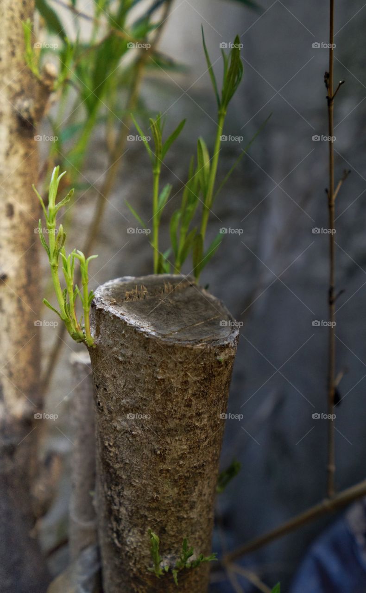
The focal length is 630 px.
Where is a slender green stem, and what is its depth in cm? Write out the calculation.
Position in the image: (212, 173)
Edge pixels: (203, 237), (223, 111)
Size in pixels = √((223 - 203)² + (237 - 111)²) = 128 px
Physical size ≈ 8.2 cm
Depth = focal length · physical size / size in pixels = 630 · 8.2 / 128 = 40.4 cm
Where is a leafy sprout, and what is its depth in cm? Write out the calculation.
Position in the image: (196, 178)
Edge pixels: (167, 272), (236, 35)
Size in pixels = √((236 - 167)² + (272 - 35)²) = 247 px
Physical size ≈ 15.8 cm
Depth = focal length · physical size / size in pixels = 630 · 15.8 / 247 = 40.3 cm
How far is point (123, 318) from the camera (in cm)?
33.3
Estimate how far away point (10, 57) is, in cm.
43.1
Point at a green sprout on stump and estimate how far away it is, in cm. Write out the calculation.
Position in the image: (68, 268)
Edge pixels: (54, 168), (86, 344)
Size in pixels = √((86 - 54)² + (344 - 168)²) = 179 px
Physical size ≈ 9.5 cm
Depth = focal length · physical size / size in pixels = 630 · 9.5 / 179 = 33.4 cm
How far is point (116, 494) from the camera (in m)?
0.36
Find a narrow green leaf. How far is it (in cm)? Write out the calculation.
Position in the image: (241, 156)
Edge pixels: (212, 200), (270, 113)
Size in pixels = √((270 - 212)² + (200 - 113)²) = 105 px
Physical size ≈ 6.2 cm
Depth = focal length · physical size / size in pixels = 630 · 6.2 / 105 = 37.2 cm
